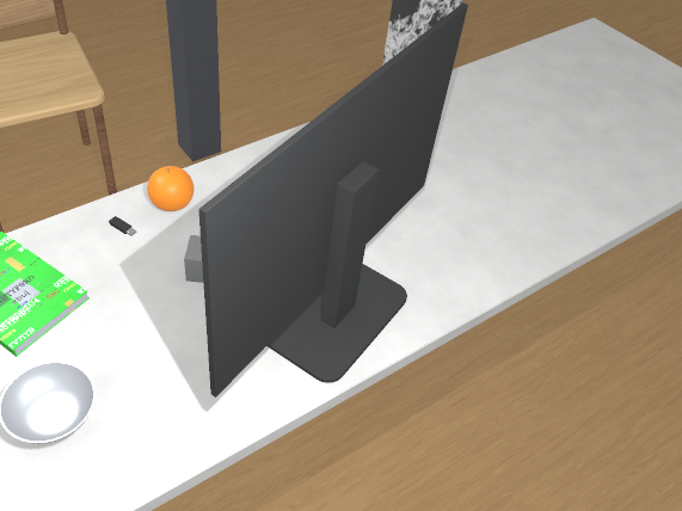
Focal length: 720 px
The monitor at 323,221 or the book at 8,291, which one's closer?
The monitor
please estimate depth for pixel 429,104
101 cm
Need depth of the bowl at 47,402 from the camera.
93 cm
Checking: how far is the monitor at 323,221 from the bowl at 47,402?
44 cm
